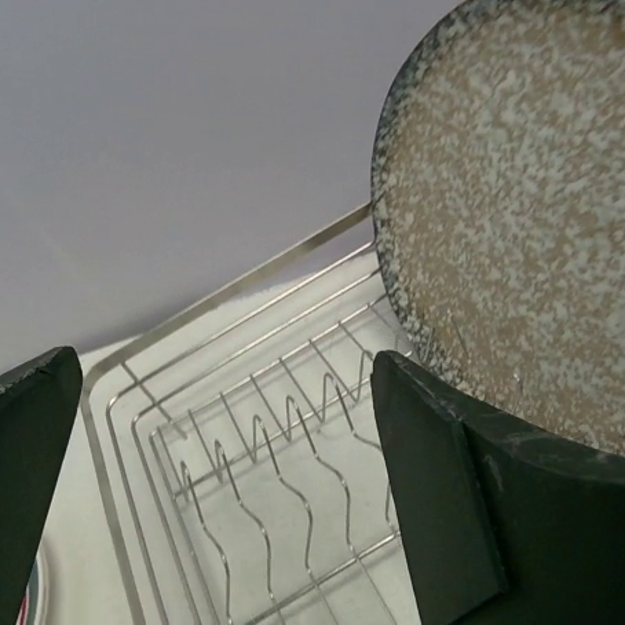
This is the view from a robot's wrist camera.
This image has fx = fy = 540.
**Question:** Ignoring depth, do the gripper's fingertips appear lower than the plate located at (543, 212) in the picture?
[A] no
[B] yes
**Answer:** [B] yes

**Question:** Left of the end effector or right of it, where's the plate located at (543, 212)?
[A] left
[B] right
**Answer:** [B] right

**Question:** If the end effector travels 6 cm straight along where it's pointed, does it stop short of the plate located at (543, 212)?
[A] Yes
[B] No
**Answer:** [A] Yes

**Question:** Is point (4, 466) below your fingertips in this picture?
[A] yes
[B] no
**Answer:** [A] yes

